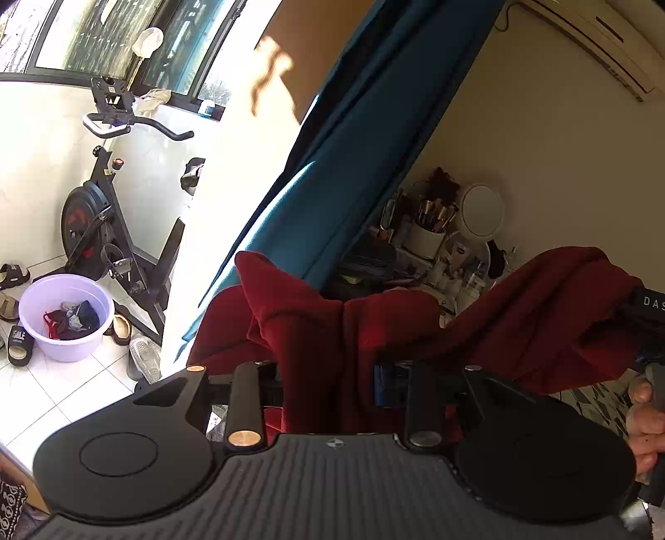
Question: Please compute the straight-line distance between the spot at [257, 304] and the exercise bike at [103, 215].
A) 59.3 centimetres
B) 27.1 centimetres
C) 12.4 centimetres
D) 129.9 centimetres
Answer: D

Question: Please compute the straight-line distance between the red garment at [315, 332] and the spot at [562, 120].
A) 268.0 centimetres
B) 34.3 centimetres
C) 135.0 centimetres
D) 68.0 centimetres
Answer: C

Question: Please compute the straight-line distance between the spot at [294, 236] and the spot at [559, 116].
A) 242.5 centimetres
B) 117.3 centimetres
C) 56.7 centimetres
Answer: B

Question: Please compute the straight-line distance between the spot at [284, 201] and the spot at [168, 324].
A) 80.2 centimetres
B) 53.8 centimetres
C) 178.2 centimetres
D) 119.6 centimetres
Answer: B

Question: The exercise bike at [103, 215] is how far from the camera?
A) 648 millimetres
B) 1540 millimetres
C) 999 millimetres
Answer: C

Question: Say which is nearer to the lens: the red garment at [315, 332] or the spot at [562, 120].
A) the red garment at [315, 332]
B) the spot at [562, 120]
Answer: A

